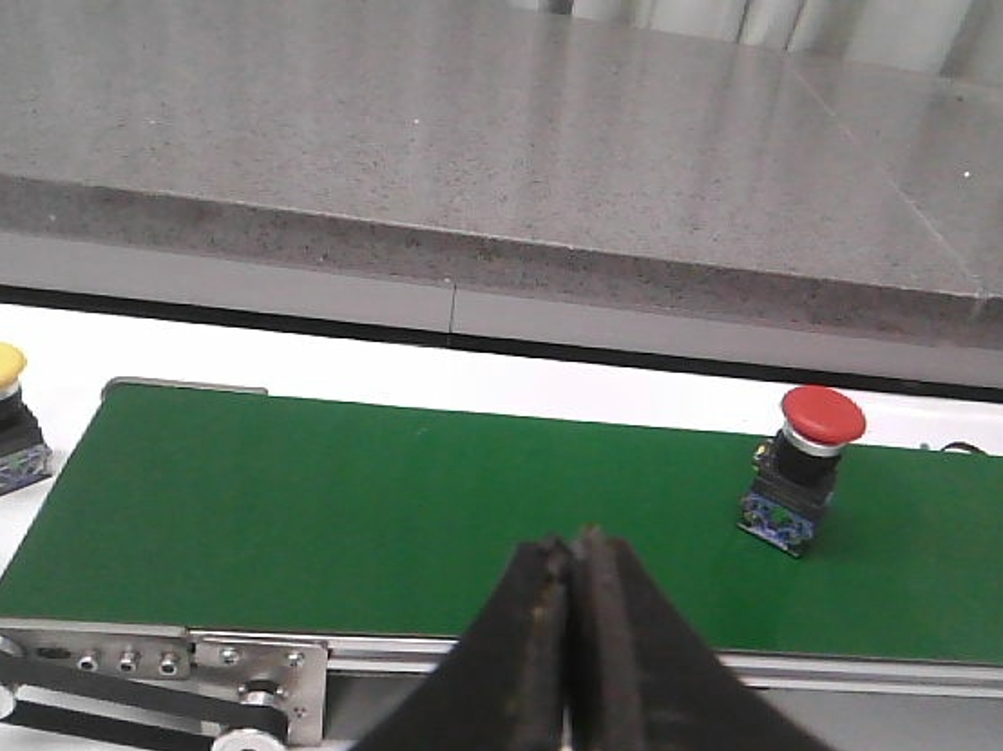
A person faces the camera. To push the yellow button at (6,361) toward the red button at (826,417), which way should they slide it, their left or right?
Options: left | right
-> left
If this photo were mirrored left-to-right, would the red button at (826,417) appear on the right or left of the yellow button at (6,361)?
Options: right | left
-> left
